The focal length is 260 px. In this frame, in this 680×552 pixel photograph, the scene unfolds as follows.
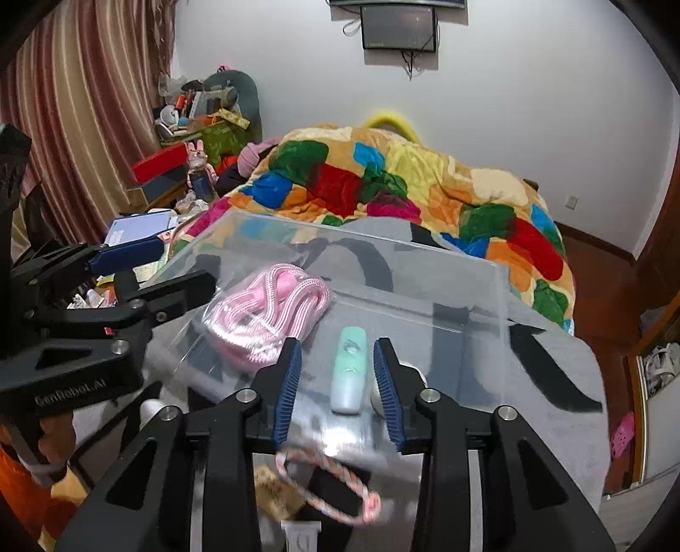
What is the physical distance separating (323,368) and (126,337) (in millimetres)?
154

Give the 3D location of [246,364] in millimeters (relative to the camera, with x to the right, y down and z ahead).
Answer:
(-62, 59, 176)

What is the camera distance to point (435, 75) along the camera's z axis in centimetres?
103.9

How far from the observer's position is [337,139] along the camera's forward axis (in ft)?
2.148

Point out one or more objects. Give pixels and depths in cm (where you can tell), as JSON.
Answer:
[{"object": "mint green bottle", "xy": [349, 374], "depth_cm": 18.3}, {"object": "clear plastic box", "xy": [498, 298]}, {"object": "bagged pink rope", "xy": [266, 319]}]

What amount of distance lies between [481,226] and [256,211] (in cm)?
53.6

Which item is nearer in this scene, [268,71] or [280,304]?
[280,304]

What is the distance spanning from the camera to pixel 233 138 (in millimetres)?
1444

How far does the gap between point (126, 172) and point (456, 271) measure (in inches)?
74.69

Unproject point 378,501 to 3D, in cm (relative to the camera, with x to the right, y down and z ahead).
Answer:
(2.7, 13.3, 11.7)

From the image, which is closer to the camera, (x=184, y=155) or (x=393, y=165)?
(x=393, y=165)

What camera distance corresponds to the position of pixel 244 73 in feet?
4.185

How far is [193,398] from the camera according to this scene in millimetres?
181

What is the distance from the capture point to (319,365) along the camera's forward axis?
20.6cm

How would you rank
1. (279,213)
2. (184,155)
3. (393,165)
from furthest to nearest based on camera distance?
(184,155) → (393,165) → (279,213)

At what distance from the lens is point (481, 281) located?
0.627 ft

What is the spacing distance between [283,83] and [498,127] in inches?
53.75

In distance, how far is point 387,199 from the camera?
0.644m
